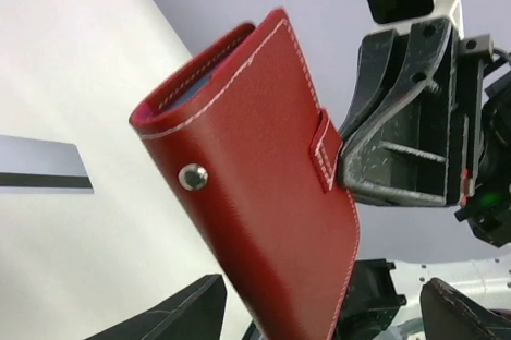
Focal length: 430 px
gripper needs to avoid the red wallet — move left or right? right
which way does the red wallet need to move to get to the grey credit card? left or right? left
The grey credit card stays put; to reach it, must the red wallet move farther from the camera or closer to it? farther
